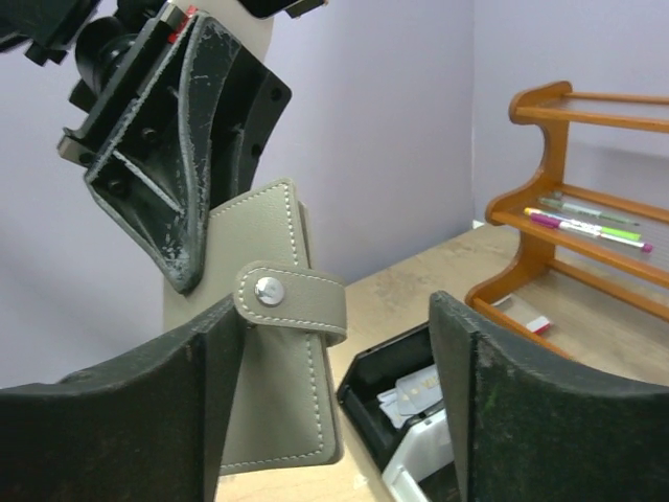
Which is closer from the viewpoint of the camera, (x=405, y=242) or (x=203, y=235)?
(x=203, y=235)

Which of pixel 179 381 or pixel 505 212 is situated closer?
pixel 179 381

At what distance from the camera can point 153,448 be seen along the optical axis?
77 millimetres

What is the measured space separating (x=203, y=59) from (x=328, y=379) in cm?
14.7

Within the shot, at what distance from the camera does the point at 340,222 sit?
0.762 metres

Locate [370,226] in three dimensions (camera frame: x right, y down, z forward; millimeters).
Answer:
(56, -58, 797)

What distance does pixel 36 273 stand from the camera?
560mm

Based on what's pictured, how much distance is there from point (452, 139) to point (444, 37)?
18.5 cm

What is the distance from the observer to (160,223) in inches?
7.22

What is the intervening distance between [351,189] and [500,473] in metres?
0.682

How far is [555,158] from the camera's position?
59.0 cm

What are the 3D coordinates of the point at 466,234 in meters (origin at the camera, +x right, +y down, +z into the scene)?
(0.262, -0.045, 0.857)

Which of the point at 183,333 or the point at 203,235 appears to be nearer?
the point at 183,333

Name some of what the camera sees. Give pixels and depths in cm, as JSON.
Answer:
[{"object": "black bin", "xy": [401, 392], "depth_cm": 50.8}, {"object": "holder", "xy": [278, 418], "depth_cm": 13.4}]

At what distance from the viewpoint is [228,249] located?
0.166 metres

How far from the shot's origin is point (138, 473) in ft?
0.239

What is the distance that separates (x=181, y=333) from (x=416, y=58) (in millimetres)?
728

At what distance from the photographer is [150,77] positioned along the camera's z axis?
7.41 inches
